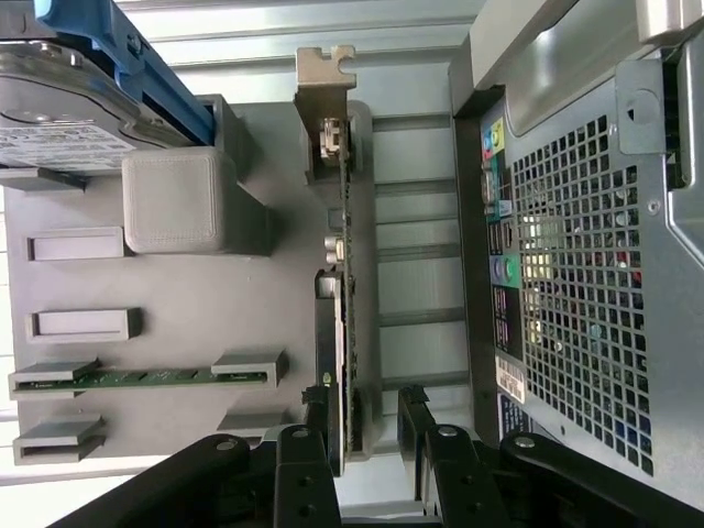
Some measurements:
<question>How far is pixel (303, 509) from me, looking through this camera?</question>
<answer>The camera is 77 mm from pixel (303, 509).</answer>
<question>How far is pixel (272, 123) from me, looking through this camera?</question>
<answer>The camera is 256 mm from pixel (272, 123).</answer>
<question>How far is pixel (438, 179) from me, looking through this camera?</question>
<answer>The camera is 263 mm from pixel (438, 179).</answer>
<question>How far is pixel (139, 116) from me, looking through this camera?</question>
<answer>The camera is 153 mm from pixel (139, 116).</answer>
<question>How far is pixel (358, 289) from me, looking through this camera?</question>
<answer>The camera is 258 mm from pixel (358, 289).</answer>
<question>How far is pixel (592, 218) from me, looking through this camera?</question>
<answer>The camera is 146 mm from pixel (592, 218).</answer>
